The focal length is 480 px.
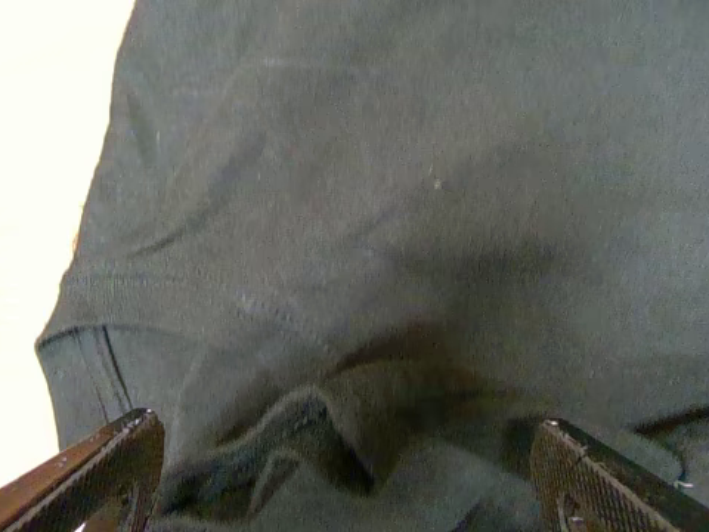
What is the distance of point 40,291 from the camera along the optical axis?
0.693 ft

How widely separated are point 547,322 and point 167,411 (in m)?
0.143

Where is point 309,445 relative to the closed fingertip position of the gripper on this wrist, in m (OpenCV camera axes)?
(-0.013, 0.023, 0.056)

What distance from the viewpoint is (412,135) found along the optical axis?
0.167 m

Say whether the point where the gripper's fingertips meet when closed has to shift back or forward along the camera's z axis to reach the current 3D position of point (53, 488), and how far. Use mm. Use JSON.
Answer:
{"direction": "back", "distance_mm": 33}

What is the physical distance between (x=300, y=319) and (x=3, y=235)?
0.157 metres

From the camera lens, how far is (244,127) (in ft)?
0.617

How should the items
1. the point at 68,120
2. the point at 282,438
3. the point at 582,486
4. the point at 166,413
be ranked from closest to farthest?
the point at 582,486, the point at 282,438, the point at 166,413, the point at 68,120

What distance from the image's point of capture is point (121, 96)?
208 mm

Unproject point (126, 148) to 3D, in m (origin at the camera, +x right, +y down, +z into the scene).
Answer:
(-0.098, -0.050, 0.205)

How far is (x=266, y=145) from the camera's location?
0.184 metres

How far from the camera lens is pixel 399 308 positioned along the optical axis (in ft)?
0.536

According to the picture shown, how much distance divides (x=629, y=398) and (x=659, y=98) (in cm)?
9.1

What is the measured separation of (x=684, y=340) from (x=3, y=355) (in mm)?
266

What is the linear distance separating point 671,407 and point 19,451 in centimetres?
25.0

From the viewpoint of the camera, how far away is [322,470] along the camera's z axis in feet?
0.487

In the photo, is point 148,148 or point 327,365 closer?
point 327,365

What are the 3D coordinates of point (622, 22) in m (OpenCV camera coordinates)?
(0.085, -0.077, 0.151)

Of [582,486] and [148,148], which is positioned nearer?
[582,486]

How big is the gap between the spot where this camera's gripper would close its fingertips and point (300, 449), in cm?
6.3

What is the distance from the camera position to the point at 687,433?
0.132 metres

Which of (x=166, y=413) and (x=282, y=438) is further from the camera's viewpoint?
(x=166, y=413)

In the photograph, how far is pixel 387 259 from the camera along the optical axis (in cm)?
16.5

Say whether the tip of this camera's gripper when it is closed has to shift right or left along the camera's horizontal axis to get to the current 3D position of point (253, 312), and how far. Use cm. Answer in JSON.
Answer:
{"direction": "left", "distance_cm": 3.5}

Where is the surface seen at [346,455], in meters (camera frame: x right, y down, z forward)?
(-0.003, 0.059, 0.150)

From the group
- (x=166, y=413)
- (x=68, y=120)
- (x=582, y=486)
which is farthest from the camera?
(x=68, y=120)

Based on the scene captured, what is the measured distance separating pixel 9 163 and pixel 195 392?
14.8 cm
